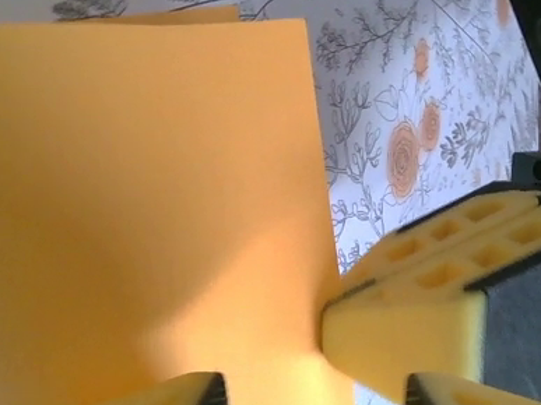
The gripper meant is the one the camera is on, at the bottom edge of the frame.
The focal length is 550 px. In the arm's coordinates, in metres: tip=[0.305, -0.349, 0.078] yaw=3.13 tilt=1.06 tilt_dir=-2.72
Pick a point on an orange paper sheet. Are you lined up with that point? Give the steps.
Orange paper sheet: pixel (111, 189)
Going straight down, the gripper lands at: (91, 338)
Error right in the picture ≈ -0.010 m, ignoring height (the point only appears right of the landing spot because of the viewpoint)
Error up in the picture ≈ 0.036 m
Picture right, in the arm's axes = (cos(yaw), sin(yaw)) = (cos(3.13), sin(3.13)) = (-1.000, 0.012)
Picture up, in the arm's axes = (-sin(yaw), cos(yaw)) = (-0.012, -1.000)
Move = error right × picture right + error up × picture up = -0.010 × (-1.000, 0.012) + 0.036 × (-0.012, -1.000) = (0.010, -0.036) m
Target = tip + move = (0.305, -0.349) + (0.010, -0.036) = (0.315, -0.385) m
Distance to move = √(0.010² + (-0.036)²) = 0.037 m
Lined up (within 0.02 m)? 0.037 ≥ 0.02, so no
